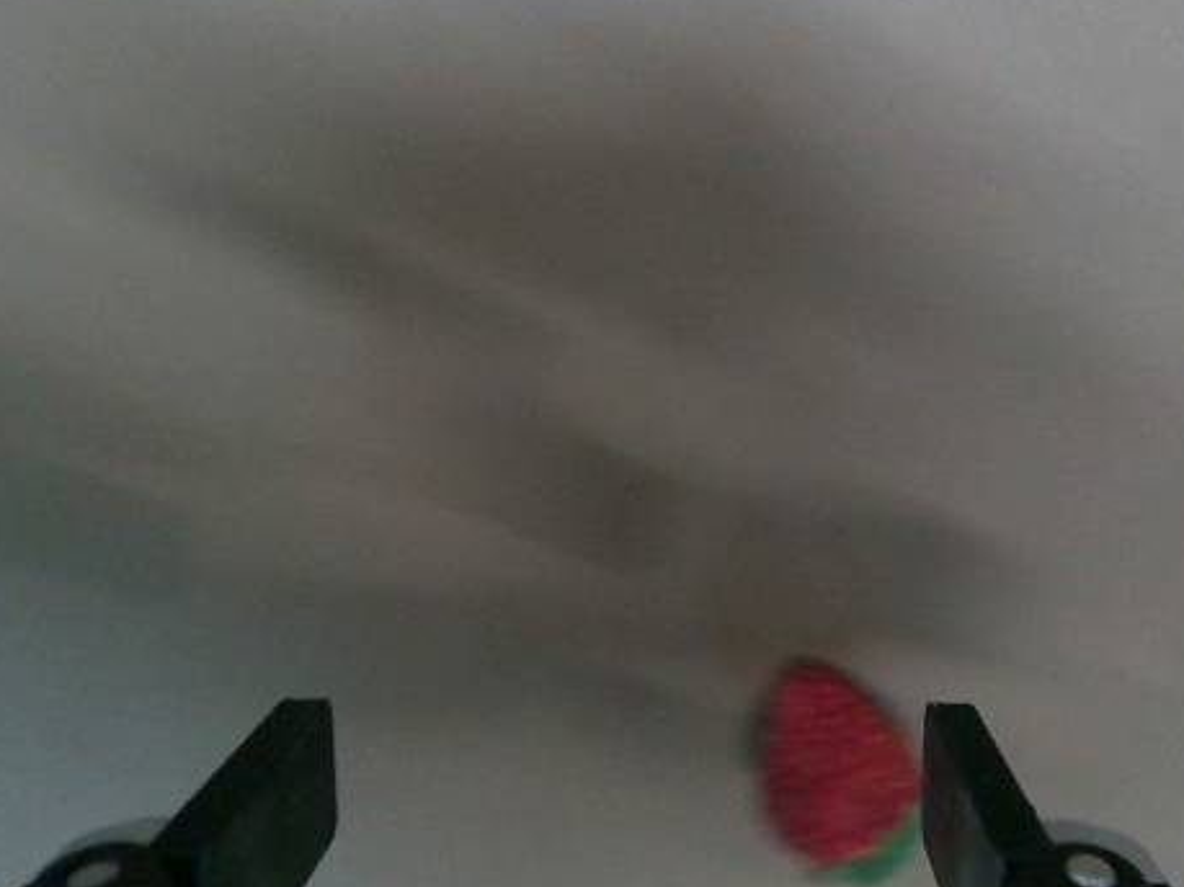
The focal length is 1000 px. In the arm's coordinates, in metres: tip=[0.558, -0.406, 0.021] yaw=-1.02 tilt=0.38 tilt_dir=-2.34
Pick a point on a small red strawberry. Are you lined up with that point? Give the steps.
Small red strawberry: pixel (837, 761)
Going straight down, the gripper lands at: (625, 623)
Offset right in the picture ≈ 0.038 m
Offset up in the picture ≈ -0.029 m
Picture right, in the arm's axes = (cos(yaw), sin(yaw)) = (cos(-1.02), sin(-1.02)) = (0.523, -0.852)
Picture up, in the arm's axes = (-sin(yaw), cos(yaw)) = (0.852, 0.523)
Move = offset right · picture right + offset up · picture up = 0.038 · (0.523, -0.852) + (-0.029) · (0.852, 0.523) = (-0.005, -0.048) m
Target = tip + move = (0.558, -0.406) + (-0.005, -0.048) = (0.553, -0.454) m
Length of the move = √((-0.005)² + (-0.048)²) = 0.048 m
Lined up (within 0.02 m)? 0.048 ≥ 0.02, so no
